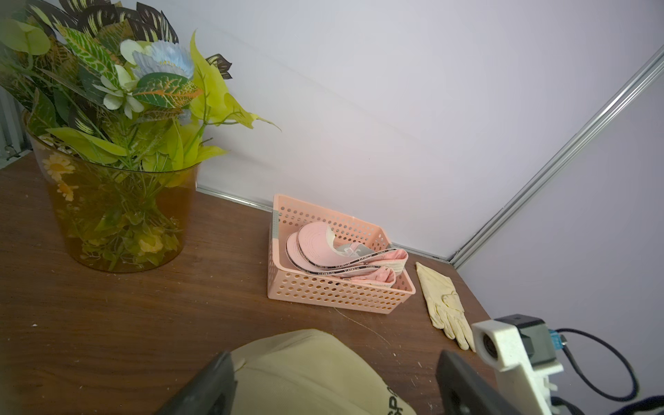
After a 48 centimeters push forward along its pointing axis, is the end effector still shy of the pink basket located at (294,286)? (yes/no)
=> No.
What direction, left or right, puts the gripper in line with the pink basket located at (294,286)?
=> Left.
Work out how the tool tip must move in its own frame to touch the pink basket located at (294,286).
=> Left: 6.3 centimeters; down: 17.1 centimeters; forward: 24.1 centimeters.
